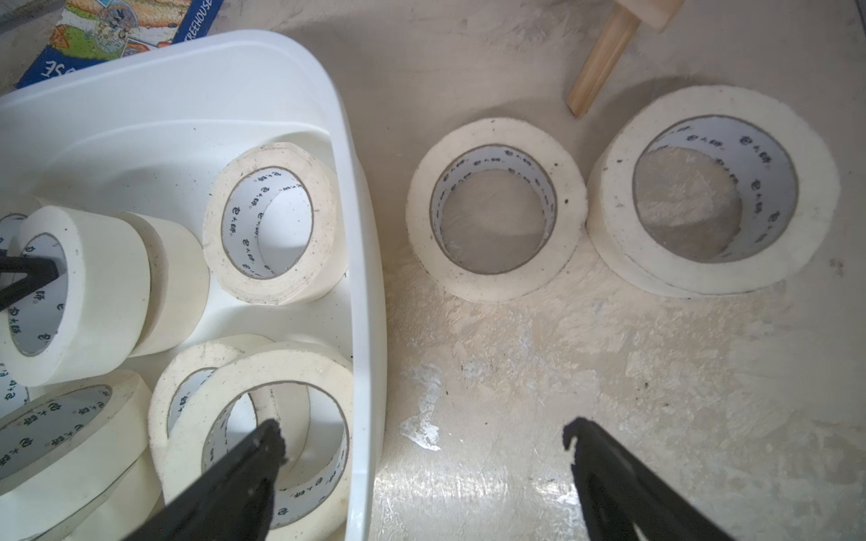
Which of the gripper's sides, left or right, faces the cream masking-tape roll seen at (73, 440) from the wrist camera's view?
Left.
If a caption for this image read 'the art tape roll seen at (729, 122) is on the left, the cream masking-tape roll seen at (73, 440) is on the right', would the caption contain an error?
Yes.
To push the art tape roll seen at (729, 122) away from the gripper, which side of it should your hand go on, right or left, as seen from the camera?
Left.
